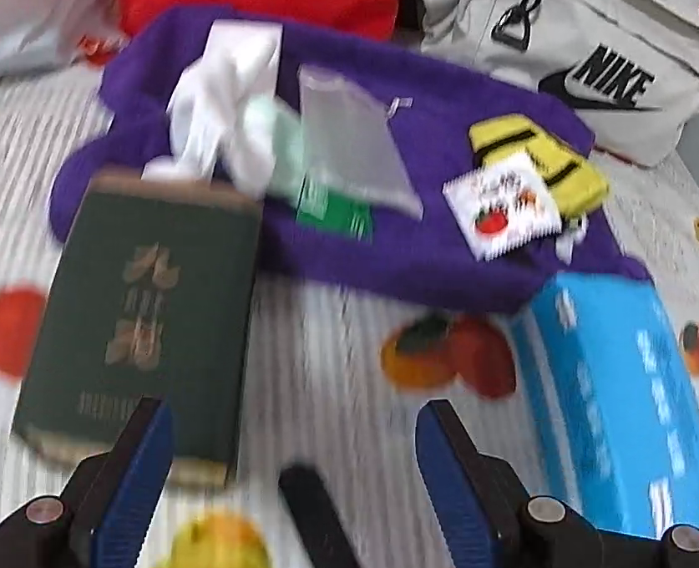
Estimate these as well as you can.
Q: Looking at this photo, what's the depth of pixel 218,181 in inches? Leave out the unit.
A: 8.4
Q: Say which is more distant from the camera: pixel 637,395 or pixel 546,220.
A: pixel 546,220
Q: Estimate the camera's range to pixel 169,198. Report lengths in inches. Leave out the unit.
A: 7.9
Q: the camera and pixel 65,23 more than 5 inches apart? Write 1 for yes and 0 for no.
A: 1
Q: Please report the distance between the lens and pixel 402,119. Report lengths in inches. Leave out the unit.
A: 14.7
Q: Could you estimate how far pixel 285,159 is from the camera in inches? Leave out the unit.
A: 10.6
